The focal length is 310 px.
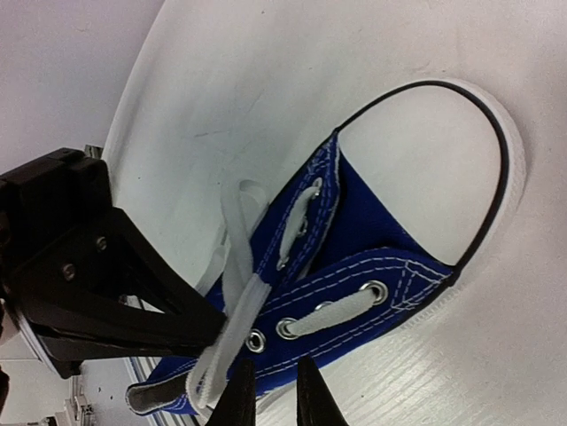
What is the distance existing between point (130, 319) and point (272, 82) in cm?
17.6

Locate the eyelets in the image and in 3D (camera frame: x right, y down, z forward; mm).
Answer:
(376, 288), at (33, 25, 94)

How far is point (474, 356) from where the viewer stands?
0.102m

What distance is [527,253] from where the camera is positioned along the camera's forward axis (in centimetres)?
9.3

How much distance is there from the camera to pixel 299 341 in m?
0.106

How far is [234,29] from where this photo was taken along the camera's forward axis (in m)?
0.248

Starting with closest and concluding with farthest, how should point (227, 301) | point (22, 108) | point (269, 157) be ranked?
point (227, 301) < point (269, 157) < point (22, 108)

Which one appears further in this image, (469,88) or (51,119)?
(51,119)

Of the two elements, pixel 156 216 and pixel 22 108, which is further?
pixel 22 108

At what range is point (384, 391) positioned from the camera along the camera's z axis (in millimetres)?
128

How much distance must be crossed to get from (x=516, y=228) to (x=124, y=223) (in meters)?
0.172

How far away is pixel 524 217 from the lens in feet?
0.311

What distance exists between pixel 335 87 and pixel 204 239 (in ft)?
0.504

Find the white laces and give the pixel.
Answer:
(236, 303)

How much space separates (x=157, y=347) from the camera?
0.328 ft

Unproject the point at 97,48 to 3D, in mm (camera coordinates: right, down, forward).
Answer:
(-322, -294, 425)

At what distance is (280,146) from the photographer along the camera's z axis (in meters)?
0.192

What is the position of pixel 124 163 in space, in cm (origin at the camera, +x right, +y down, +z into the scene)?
(-23.2, -7.6, 42.0)

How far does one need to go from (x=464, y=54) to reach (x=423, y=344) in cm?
13.7
